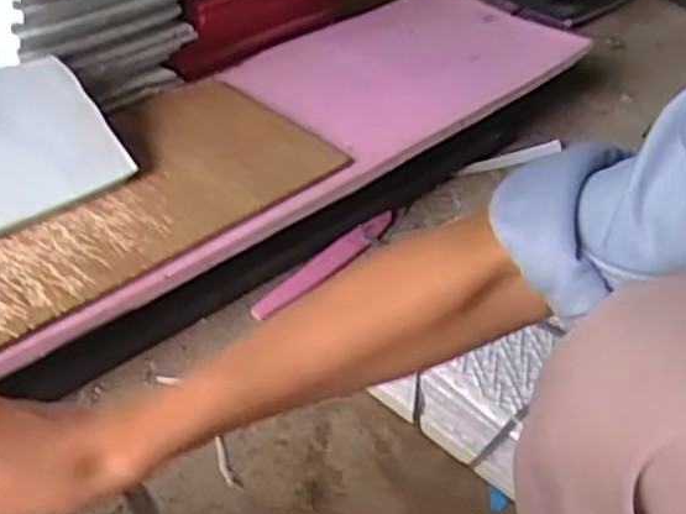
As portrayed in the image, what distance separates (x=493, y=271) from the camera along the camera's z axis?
0.36m

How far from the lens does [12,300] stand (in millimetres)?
624

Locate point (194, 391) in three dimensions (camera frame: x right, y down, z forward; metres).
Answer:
(-0.066, 0.060, 0.342)

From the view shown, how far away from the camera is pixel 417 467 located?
66.9cm

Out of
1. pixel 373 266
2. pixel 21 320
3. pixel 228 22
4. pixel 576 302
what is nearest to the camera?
pixel 576 302

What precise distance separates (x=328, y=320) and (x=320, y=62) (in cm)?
77.7

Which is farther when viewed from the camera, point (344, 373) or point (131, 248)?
point (131, 248)

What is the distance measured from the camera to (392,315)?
35.6 centimetres

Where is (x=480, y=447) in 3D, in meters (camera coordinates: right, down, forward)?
(0.114, 0.159, 0.647)

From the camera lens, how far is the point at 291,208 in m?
0.76

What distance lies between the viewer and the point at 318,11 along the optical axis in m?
1.16

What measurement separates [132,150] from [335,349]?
1.571 feet

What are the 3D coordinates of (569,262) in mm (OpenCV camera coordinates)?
(91, 2, 315)

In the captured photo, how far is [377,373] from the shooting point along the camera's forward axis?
369 mm

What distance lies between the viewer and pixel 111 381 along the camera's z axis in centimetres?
68.5

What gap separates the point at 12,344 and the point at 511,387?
0.39 m

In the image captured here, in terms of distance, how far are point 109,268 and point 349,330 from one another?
368 millimetres

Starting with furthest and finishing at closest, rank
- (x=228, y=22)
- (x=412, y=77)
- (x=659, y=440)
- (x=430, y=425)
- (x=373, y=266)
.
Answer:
(x=412, y=77), (x=228, y=22), (x=430, y=425), (x=373, y=266), (x=659, y=440)

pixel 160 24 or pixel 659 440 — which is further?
pixel 160 24

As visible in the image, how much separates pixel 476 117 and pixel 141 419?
27.93 inches

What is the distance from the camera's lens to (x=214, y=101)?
0.87 metres
